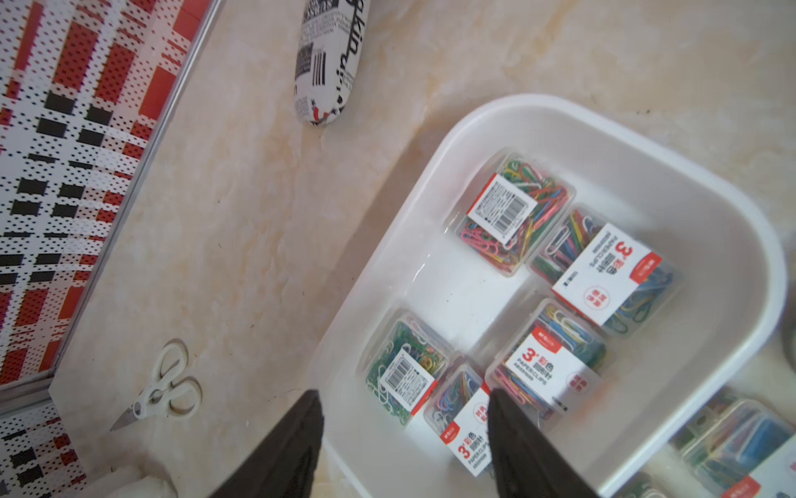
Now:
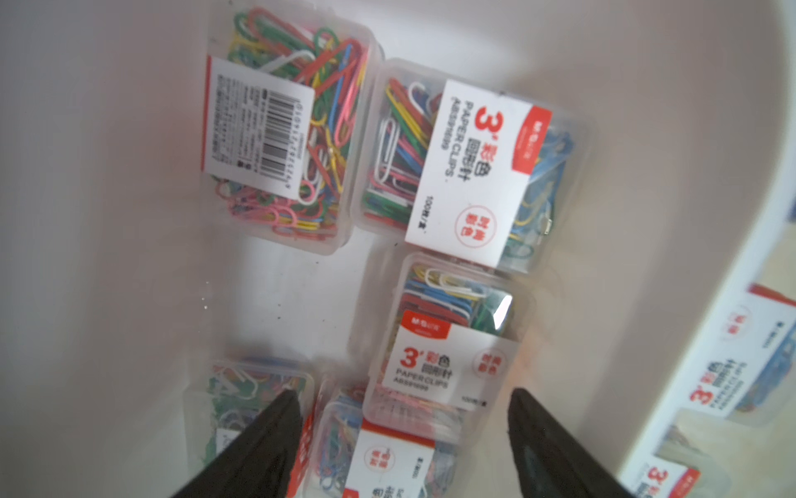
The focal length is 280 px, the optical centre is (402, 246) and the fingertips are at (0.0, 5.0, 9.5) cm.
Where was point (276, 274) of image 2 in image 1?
[460, 276]
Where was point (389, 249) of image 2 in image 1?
[531, 292]
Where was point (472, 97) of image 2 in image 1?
[618, 235]
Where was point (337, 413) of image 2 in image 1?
[465, 373]
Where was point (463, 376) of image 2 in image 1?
[558, 383]
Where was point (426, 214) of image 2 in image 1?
[570, 279]
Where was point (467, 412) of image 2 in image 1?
[552, 408]
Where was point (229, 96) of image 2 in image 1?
[496, 191]
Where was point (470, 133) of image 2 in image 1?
[611, 251]
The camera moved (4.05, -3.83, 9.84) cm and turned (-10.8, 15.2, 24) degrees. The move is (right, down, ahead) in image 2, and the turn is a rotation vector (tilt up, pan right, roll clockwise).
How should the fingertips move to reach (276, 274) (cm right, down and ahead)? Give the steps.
Same point in image 1: (460, 276)
Lens distortion: small
With the camera's turn undone = (460, 276) rotated by (10.8, -15.2, -24) degrees = (383, 214)
Disparity in x = 383 - 276 = 107 px
Pixels from centre = 383 - 402 = -19 px
Depth = (focal length × move right - pixels from centre × move ahead) / disparity = (280 × 4.05 - (-19) × 9.84) / 107 = (1134 - (-186.96)) / 107 = 1320.96 / 107 = 12.3 cm
Right of the camera = (x - centre x) × depth / focal length = (276 - 402) × 12.3 / 280 = -5.5 cm
Down from the camera = (y - centre y) × depth / focal length = (274 - 246) × 12.3 / 280 = 1.2 cm
Offset = (right, down, depth) - fingertips = (-5.5, 1.2, 12.3) - (0.0, 5.0, 9.5) = (-5.5, -3.8, 2.8) cm
Between the fingers? no
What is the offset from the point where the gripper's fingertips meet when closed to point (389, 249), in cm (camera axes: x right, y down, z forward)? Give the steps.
Same point in image 1: (531, 292)
Lens distortion: small
With the camera's turn undone = (531, 292) rotated by (10.8, -15.2, -24) degrees = (447, 201)
Disparity in x = 447 - 389 = 58 px
Pixels from centre = 447 - 402 = 45 px
Depth = (focal length × move right - pixels from centre × move ahead) / disparity = (280 × 4.05 - 45 × 9.84) / 58 = (1134 - 442.8) / 58 = 691.2 / 58 = 11.9 cm
Right of the camera = (x - centre x) × depth / focal length = (389 - 402) × 11.9 / 280 = -0.6 cm
Down from the camera = (y - centre y) × depth / focal length = (249 - 246) × 11.9 / 280 = 0.1 cm
Offset = (right, down, depth) - fingertips = (-0.6, 0.1, 11.9) - (0.0, 5.0, 9.5) = (-0.6, -4.9, 2.4) cm
Between the fingers? no
